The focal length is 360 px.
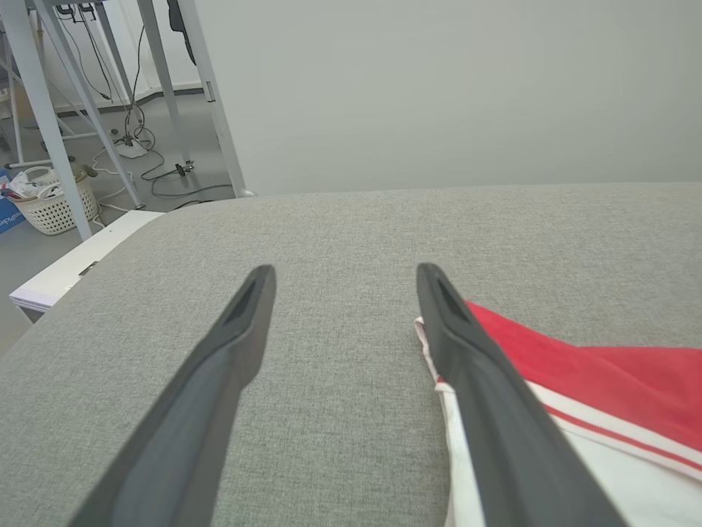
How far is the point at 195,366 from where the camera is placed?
0.223 feet

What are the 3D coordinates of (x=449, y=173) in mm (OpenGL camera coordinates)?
(173, 160, -635)

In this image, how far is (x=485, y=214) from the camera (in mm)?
350

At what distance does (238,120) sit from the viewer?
63.0cm

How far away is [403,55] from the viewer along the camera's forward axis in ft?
1.728

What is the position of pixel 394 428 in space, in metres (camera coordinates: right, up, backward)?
(0.023, -0.088, -0.194)

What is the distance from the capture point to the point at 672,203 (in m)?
0.344

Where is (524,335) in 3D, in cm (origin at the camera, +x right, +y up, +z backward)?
(10.4, -4.3, -22.1)

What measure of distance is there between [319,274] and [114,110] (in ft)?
9.444

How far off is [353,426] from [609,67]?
59.7cm

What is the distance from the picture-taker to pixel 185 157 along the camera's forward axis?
4.989 ft

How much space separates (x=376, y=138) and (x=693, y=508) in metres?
0.574

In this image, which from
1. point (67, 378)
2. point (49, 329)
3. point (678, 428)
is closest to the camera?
point (678, 428)

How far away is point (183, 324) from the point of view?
0.269 meters

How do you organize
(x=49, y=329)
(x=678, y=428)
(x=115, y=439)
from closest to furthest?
1. (x=678, y=428)
2. (x=115, y=439)
3. (x=49, y=329)

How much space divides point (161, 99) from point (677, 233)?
3.065m

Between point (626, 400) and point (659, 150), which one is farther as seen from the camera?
point (659, 150)

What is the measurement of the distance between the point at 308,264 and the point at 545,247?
19.6 cm

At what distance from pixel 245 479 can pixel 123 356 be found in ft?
0.453

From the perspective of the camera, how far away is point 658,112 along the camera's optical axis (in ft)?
1.720

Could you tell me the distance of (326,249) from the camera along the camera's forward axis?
0.324 metres

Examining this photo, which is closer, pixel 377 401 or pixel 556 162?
pixel 377 401

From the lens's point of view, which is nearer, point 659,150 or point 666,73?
point 666,73
